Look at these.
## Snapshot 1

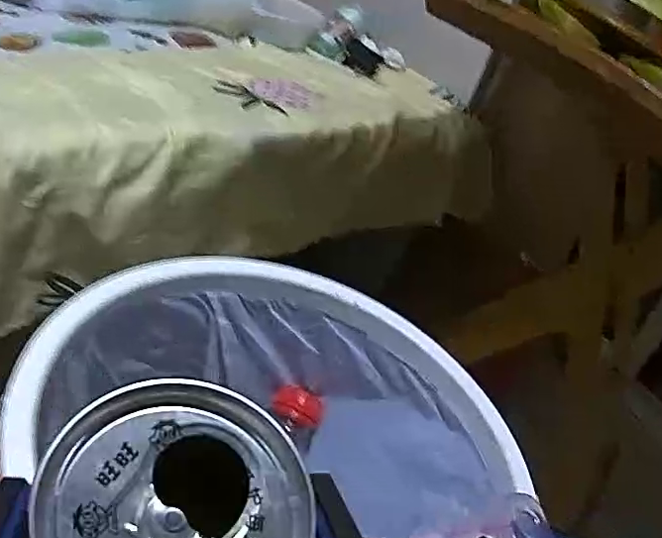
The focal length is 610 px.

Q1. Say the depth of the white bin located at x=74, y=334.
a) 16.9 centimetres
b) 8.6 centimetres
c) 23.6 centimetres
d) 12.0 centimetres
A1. c

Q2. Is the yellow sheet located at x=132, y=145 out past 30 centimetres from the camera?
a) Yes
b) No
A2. a

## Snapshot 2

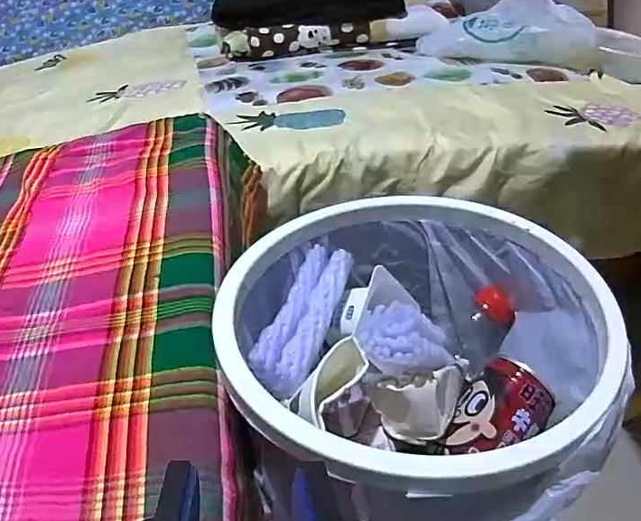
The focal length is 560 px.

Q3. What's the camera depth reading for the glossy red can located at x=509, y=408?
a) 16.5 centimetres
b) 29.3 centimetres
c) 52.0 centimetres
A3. b

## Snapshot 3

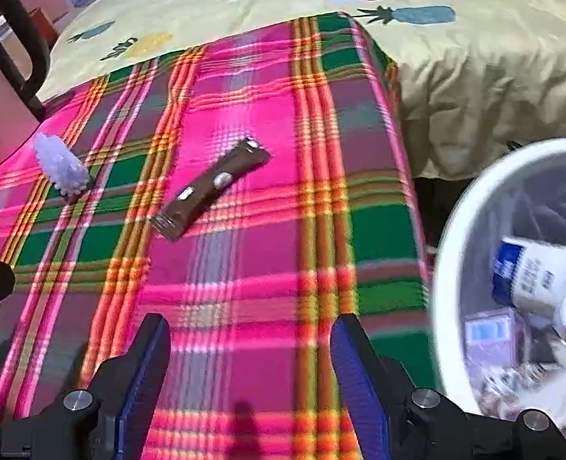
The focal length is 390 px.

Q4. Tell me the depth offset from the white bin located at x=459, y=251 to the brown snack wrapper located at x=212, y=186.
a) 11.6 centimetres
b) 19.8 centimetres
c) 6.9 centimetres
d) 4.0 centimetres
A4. c

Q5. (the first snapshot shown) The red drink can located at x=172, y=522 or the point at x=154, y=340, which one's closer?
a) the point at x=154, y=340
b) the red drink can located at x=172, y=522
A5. b

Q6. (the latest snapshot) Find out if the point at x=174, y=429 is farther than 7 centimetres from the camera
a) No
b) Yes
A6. b

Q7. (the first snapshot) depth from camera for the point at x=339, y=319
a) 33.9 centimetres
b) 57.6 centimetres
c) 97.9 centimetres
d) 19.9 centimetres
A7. a

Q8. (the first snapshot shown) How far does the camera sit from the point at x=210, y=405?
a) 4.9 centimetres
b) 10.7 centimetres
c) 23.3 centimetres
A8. b

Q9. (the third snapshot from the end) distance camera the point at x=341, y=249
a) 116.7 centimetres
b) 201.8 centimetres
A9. a

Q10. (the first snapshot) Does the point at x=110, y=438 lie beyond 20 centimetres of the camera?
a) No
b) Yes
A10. a

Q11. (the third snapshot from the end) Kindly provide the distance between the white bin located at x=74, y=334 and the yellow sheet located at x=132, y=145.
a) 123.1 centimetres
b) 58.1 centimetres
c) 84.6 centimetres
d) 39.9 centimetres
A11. d

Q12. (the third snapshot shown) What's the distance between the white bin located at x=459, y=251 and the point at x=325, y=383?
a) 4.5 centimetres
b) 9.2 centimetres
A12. b

